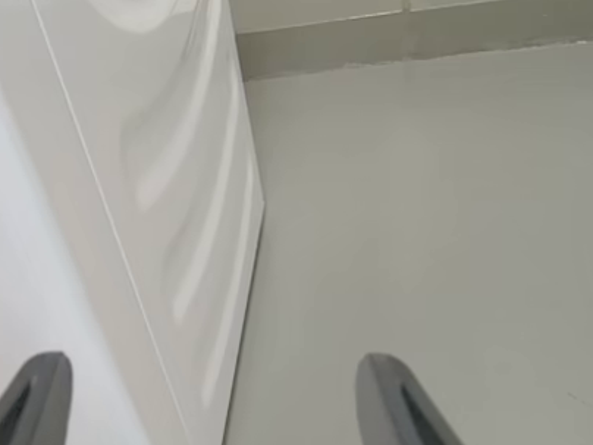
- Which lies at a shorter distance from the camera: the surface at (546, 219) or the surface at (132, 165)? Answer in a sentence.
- Looking at the surface at (546, 219) and the surface at (132, 165), the camera sits closer to the surface at (132, 165).
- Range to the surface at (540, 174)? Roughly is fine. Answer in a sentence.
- In this image, the depth of the surface at (540, 174) is roughly 34 inches.
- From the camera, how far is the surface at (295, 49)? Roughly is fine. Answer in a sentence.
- Looking through the camera, the surface at (295, 49) is about 45 inches away.
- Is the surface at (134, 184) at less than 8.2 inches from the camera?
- No
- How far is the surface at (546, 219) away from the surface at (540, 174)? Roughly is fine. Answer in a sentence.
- distance from the surface at (546, 219) to the surface at (540, 174) is roughly 3 inches
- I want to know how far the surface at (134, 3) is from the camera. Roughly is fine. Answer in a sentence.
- Relative to the camera, the surface at (134, 3) sits at a depth of 18 inches.
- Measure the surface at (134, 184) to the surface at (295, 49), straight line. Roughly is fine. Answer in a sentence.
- A straight line from the surface at (134, 184) to the surface at (295, 49) would be 30 inches long.
